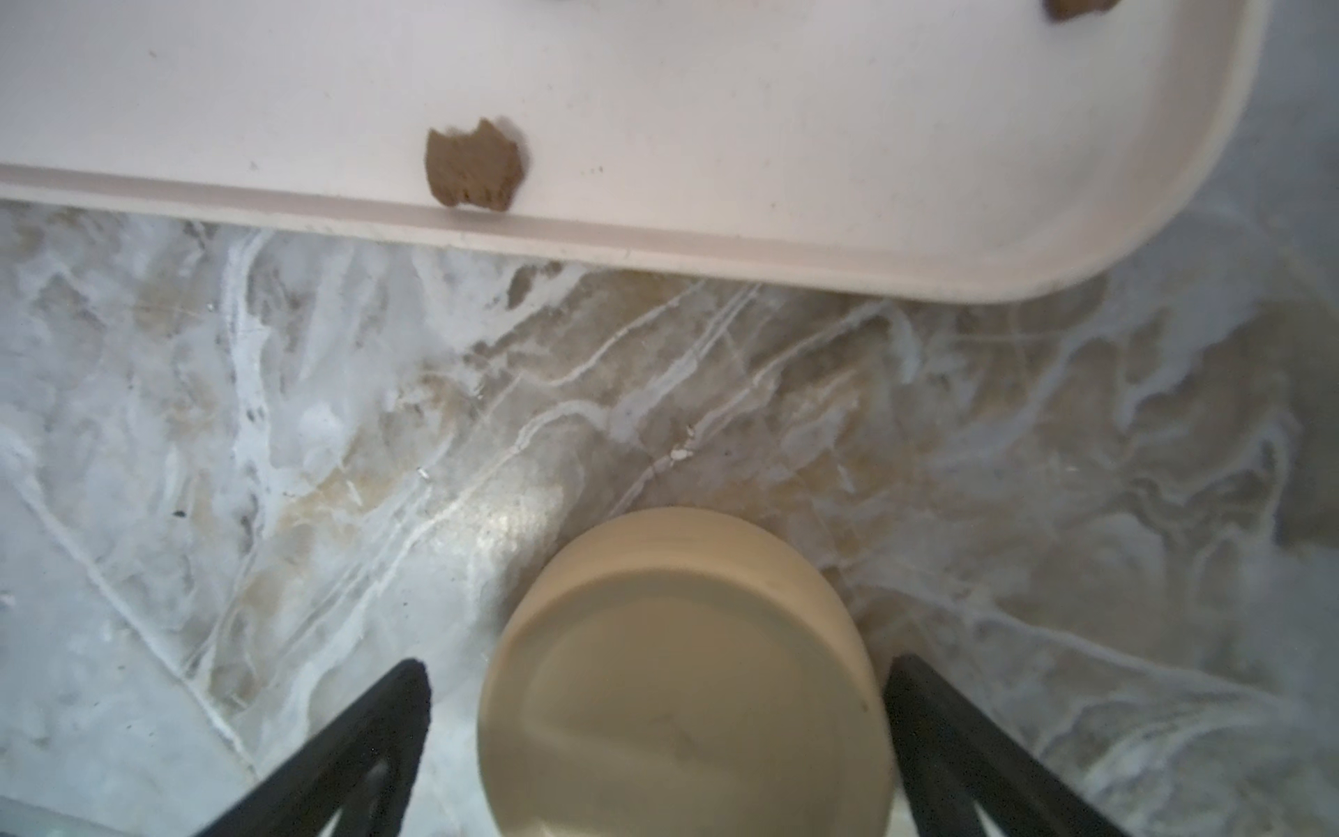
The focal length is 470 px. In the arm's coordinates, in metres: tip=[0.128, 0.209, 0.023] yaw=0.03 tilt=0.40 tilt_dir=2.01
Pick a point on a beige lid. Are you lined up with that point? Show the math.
Beige lid: pixel (689, 725)
Going straight down, the gripper lands at: (662, 682)
Offset right in the picture ≈ 0.006 m
Offset up in the picture ≈ -0.004 m
Picture right, in the arm's axes = (cos(yaw), sin(yaw)) = (cos(0.03), sin(0.03)) = (1.000, 0.030)
Picture up, in the arm's axes = (-sin(yaw), cos(yaw)) = (-0.030, 1.000)
Move = offset right * picture right + offset up * picture up = 0.006 * (1.000, 0.030) + (-0.004) * (-0.030, 1.000) = (0.006, -0.004) m
Target = tip + move = (0.128, 0.209) + (0.006, -0.004) = (0.134, 0.205) m
Distance to move = sqrt(0.006^2 + (-0.004)^2) = 0.007 m
Lined up (within 0.02 m)? 0.007 < 0.02, so yes
